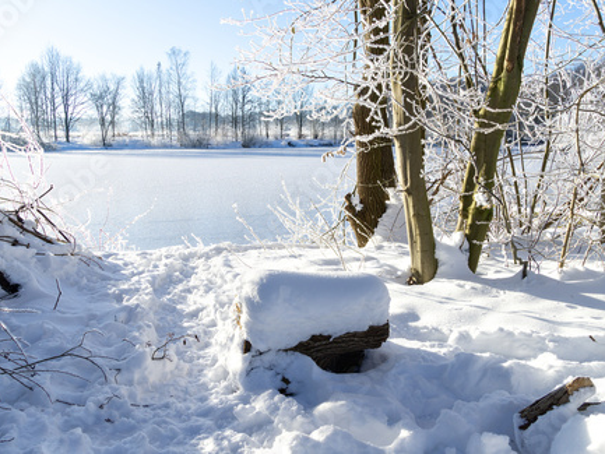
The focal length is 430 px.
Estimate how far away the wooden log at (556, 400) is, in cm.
177.6
